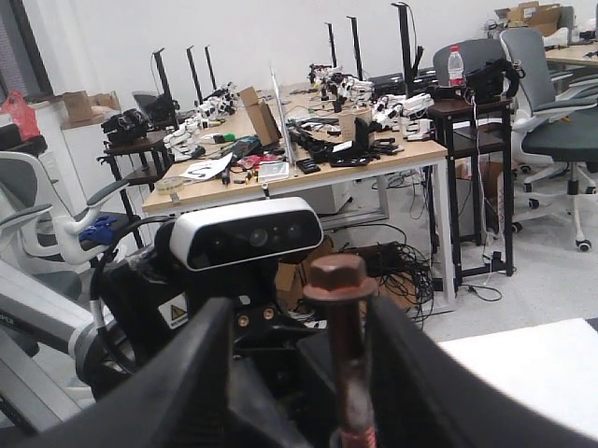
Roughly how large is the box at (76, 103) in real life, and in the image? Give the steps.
Physical size ≈ 22.6 cm
Edges: (74, 92), (81, 120)
Size in pixels = √((81 - 74)² + (120 - 92)²) = 29 px
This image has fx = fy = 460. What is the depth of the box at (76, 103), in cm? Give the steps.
Depth = focal length × physical size / size in pixels = 460 × 22.6 / 29 = 358.5 cm
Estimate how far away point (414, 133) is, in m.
1.960
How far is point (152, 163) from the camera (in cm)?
264.8
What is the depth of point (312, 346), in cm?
20.5
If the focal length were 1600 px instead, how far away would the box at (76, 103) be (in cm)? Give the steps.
Depth = focal length × physical size / size in pixels = 1600 × 22.6 / 29 = 1246.9 cm
